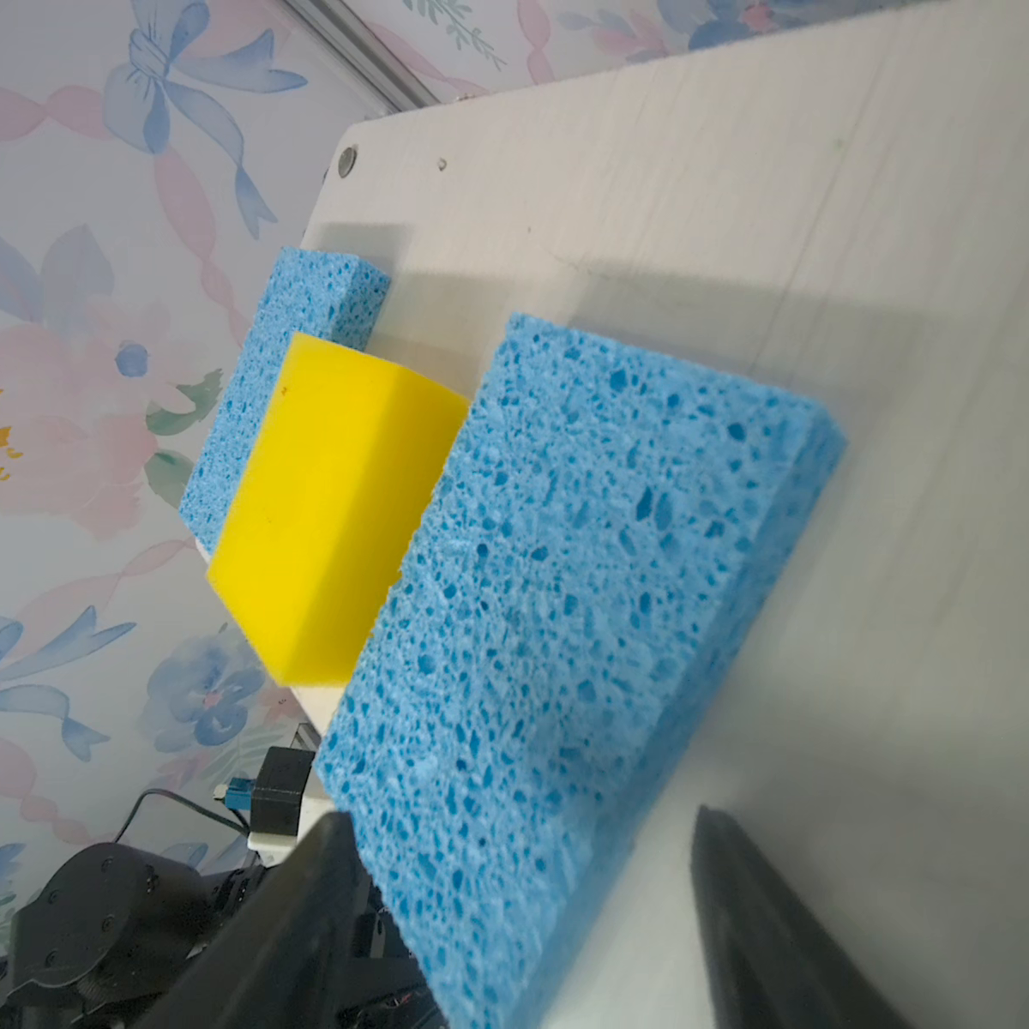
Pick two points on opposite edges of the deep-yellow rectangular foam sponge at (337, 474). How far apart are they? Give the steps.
Real size ≈ 8.5 cm
Edges: (260, 657), (386, 360)
Size in the image = √((386 − 260)² + (657 − 360)²) = 323 px
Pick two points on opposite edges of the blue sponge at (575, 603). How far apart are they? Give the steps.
Real size ≈ 11.6 cm
Edges: (416, 953), (686, 363)
Size in the image = √((686 − 416)² + (953 − 363)²) = 649 px
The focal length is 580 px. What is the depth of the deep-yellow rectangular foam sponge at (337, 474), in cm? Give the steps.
Depth = focal length × real size / size in the image = 580 × 8.5 / 323 = 15.3 cm
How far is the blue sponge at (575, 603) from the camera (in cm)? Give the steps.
Depth = focal length × real size / size in the image = 580 × 11.6 / 649 = 10.4 cm
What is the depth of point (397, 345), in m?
0.199
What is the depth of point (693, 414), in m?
0.099
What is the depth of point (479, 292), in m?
0.174
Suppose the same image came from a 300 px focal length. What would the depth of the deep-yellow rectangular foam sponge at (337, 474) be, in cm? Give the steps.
Depth = focal length × real size / size in the image = 300 × 8.5 / 323 = 7.9 cm
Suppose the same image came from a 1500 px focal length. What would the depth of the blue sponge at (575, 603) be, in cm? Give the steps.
Depth = focal length × real size / size in the image = 1500 × 11.6 / 649 = 26.8 cm
